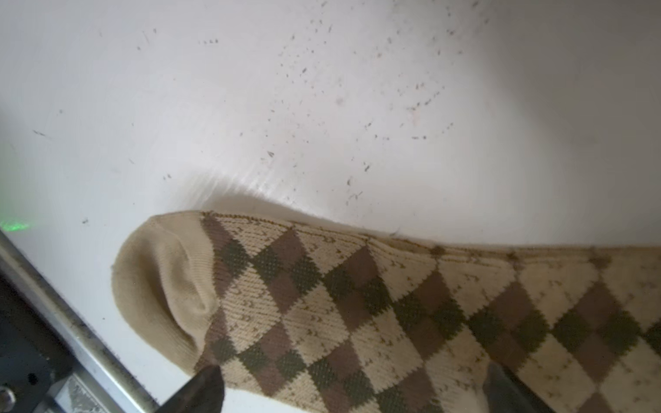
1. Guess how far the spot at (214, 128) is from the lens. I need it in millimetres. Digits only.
139
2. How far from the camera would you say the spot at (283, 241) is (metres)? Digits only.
0.125
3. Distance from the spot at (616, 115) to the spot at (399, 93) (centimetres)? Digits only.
7.9
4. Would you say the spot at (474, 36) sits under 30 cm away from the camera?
Yes
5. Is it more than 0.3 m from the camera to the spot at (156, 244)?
No
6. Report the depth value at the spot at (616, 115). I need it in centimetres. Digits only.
9.9
